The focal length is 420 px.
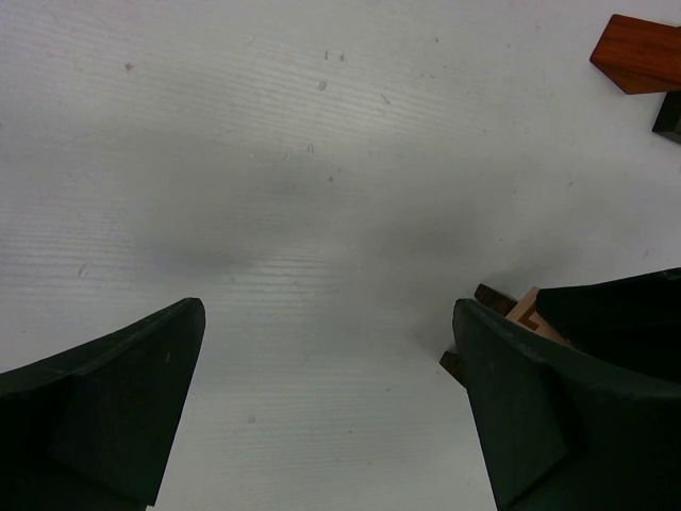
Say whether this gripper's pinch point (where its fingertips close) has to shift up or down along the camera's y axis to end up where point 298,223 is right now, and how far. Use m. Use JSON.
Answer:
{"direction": "up", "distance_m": 0.043}

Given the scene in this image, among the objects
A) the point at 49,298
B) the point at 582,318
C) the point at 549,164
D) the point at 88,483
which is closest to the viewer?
the point at 88,483

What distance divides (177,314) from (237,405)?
12.4cm

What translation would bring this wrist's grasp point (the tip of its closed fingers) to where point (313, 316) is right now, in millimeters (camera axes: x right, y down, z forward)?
(-11, 8, 85)

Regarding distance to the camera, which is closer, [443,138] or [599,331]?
[599,331]

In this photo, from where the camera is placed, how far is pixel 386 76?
21.1 centimetres

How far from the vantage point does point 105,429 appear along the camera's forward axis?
90mm

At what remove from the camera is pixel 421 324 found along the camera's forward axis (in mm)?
261

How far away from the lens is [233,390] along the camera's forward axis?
229 mm

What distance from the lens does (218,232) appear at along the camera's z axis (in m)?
0.204

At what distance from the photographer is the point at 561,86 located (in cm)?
24.8

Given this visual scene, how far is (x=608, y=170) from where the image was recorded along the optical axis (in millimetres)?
282

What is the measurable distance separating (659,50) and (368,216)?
0.625 feet

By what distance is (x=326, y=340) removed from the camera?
24.1cm

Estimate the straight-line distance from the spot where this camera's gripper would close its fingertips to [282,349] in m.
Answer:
0.093

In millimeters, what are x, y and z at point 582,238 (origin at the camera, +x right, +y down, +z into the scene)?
(166, -14, 291)

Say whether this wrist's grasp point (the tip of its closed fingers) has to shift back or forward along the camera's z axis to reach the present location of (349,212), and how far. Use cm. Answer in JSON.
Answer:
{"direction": "forward", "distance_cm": 7.6}

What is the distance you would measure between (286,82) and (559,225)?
0.659 ft

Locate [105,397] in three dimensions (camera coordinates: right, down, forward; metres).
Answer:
(-0.053, 0.030, 0.090)

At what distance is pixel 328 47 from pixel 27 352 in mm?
201

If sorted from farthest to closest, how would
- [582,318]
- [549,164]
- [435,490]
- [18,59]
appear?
[435,490] > [549,164] > [582,318] > [18,59]

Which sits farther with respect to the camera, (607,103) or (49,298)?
(607,103)

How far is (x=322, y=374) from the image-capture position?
0.246 metres

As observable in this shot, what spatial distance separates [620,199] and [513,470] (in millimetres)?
266

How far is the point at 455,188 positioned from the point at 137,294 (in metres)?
0.180

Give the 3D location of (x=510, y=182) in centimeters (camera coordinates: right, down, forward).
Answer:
(10.0, -4.7, 25.5)

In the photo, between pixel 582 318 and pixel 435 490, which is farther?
pixel 435 490
